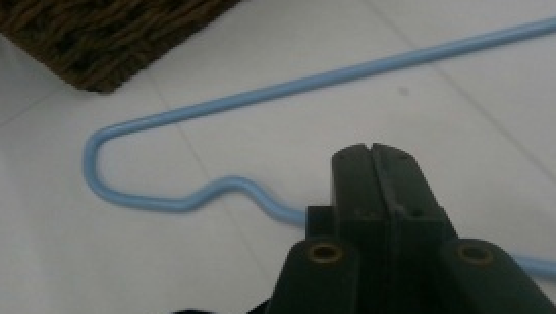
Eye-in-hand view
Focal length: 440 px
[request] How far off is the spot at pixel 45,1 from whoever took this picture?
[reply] 6.3 in.
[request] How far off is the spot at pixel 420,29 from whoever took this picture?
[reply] 6.6 in.
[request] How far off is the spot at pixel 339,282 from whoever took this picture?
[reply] 2.5 in.
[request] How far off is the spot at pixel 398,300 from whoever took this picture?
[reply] 2.9 in.
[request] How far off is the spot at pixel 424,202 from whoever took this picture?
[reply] 3.0 in.
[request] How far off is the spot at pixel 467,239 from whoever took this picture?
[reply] 2.8 in.
